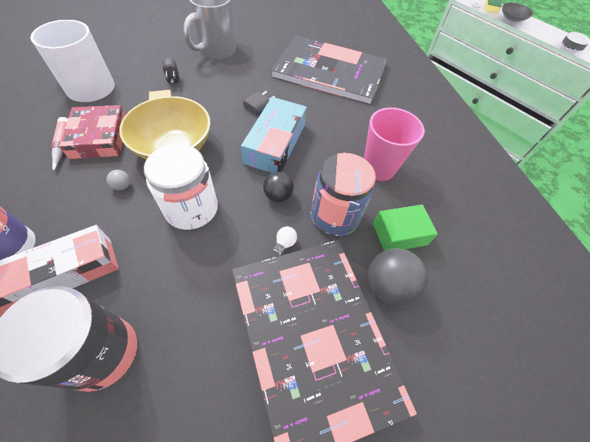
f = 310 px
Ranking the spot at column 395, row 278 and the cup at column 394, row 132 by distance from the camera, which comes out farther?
The cup at column 394, row 132.
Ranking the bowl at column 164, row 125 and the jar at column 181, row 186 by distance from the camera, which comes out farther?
The bowl.
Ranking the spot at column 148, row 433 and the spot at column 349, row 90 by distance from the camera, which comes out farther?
The spot at column 349, row 90.
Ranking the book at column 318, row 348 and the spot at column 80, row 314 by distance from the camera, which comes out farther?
The book at column 318, row 348.
